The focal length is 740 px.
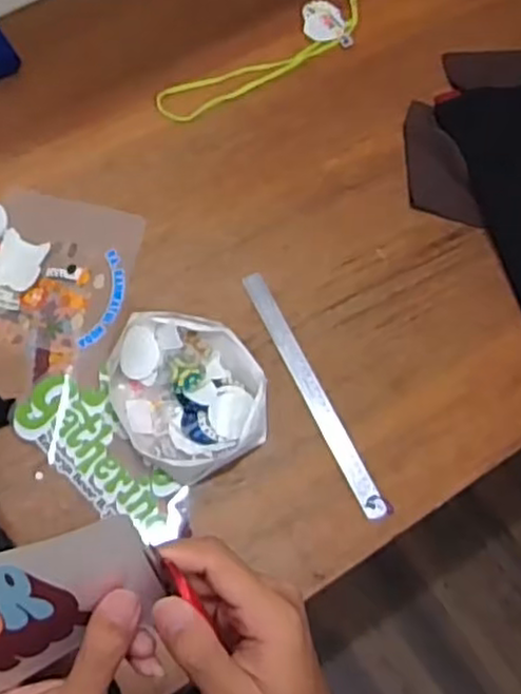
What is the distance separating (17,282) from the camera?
90.9 cm

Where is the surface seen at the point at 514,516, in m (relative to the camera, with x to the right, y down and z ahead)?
(0.559, 0.381, 1.697)

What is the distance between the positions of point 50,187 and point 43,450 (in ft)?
1.217

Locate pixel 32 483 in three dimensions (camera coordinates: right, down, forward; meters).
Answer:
(-0.260, 0.156, 0.812)

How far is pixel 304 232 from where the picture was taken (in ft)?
3.222

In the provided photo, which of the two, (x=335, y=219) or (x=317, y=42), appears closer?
(x=335, y=219)

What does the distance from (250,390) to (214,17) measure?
0.590m

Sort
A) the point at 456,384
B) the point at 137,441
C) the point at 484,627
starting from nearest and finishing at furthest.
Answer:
the point at 137,441 → the point at 456,384 → the point at 484,627

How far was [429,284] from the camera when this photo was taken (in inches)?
38.51

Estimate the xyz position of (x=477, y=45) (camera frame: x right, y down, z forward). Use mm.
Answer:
(306, -428, 1132)

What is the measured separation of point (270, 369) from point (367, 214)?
0.260 metres

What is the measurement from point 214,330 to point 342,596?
2.923ft

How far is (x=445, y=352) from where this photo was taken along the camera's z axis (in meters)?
0.944

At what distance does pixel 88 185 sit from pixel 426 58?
525 mm

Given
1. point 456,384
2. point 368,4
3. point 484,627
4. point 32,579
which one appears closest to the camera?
point 32,579

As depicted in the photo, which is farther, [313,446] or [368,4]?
[368,4]

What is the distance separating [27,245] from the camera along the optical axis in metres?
0.925

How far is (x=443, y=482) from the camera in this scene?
871 mm

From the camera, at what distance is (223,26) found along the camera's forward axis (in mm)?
1109

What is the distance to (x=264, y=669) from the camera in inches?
12.68

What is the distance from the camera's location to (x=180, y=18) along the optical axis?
1.106 m

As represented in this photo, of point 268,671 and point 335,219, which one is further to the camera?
point 335,219

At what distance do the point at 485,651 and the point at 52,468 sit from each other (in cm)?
115.8
